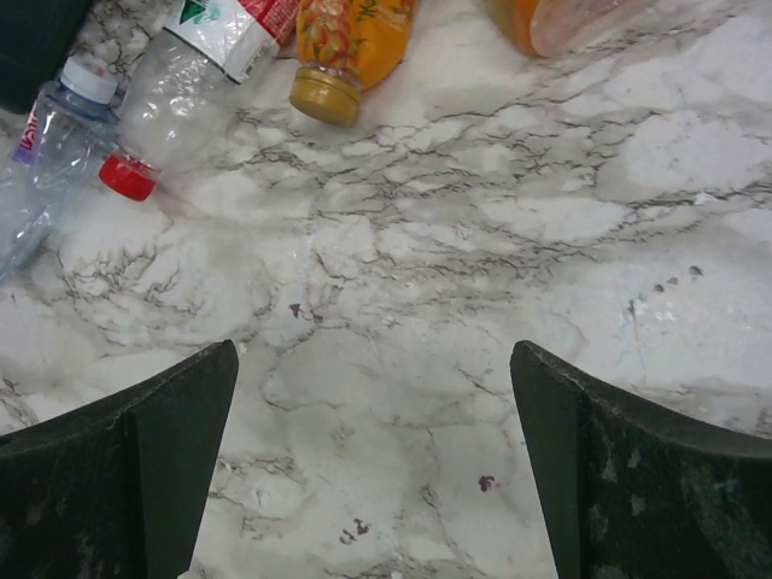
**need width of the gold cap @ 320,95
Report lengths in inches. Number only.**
1.1

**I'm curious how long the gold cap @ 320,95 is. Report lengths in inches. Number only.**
1.6

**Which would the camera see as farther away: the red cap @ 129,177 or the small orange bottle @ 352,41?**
red cap

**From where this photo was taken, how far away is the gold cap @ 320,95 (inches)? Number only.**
10.5

